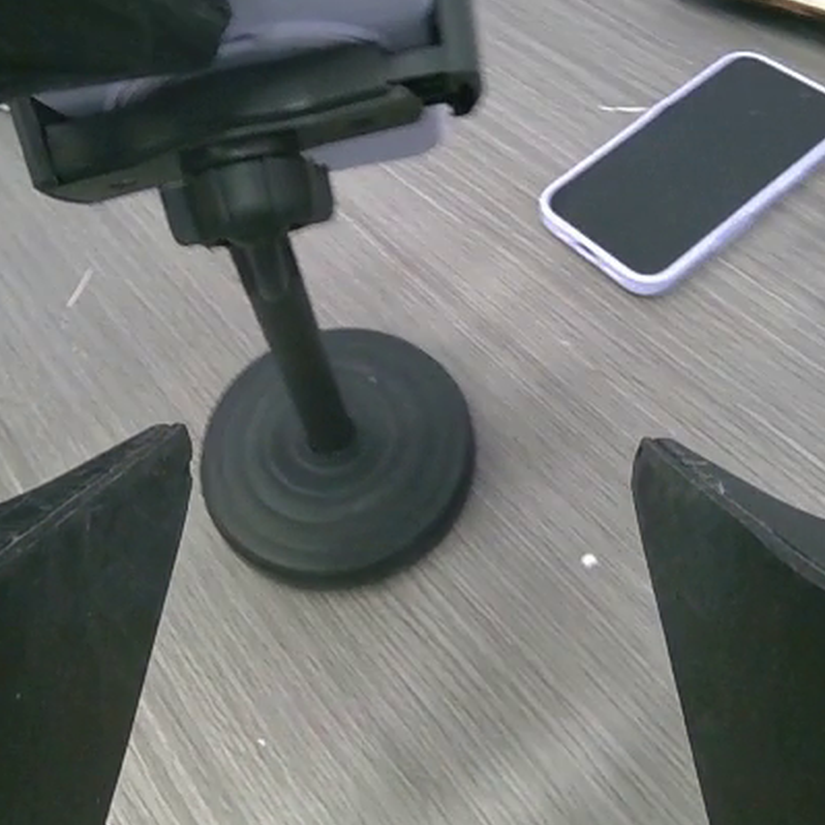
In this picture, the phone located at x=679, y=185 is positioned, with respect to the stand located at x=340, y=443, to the right.
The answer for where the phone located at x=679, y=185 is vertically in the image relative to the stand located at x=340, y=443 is up.
